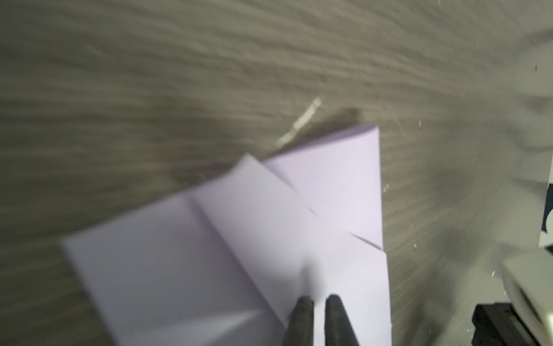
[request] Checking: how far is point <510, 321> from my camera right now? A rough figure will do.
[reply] 14cm
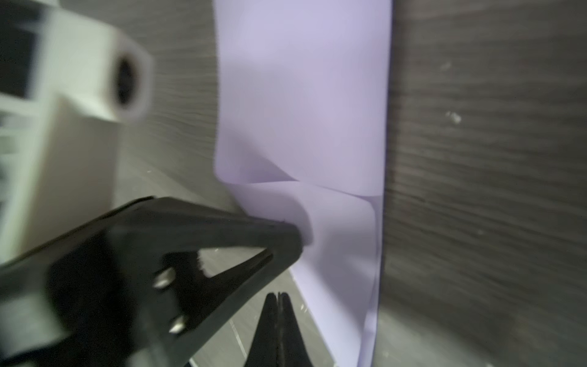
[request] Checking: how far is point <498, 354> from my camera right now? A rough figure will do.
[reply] 7cm
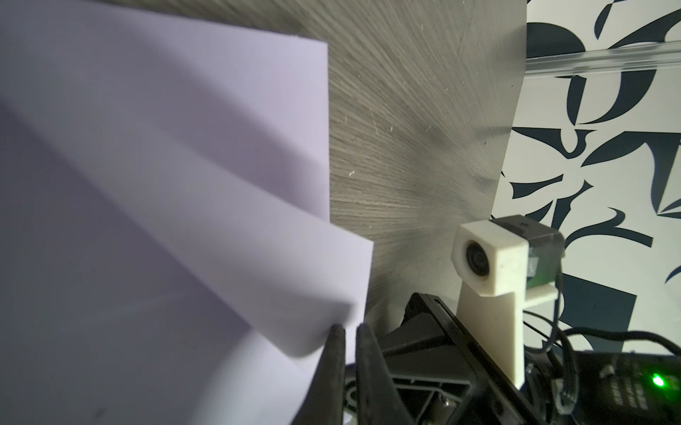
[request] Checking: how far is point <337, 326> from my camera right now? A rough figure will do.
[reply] 9cm
